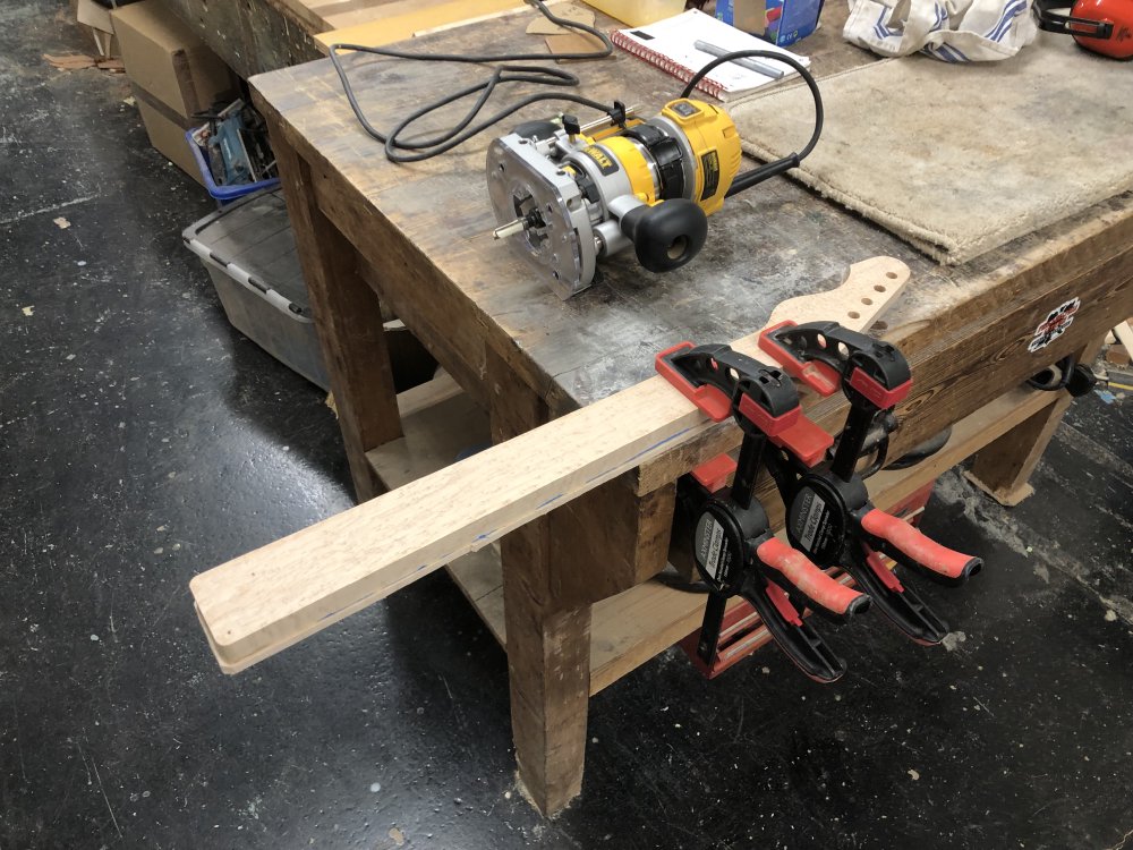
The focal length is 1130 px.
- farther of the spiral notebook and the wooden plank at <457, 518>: The spiral notebook
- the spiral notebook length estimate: 10.5 inches
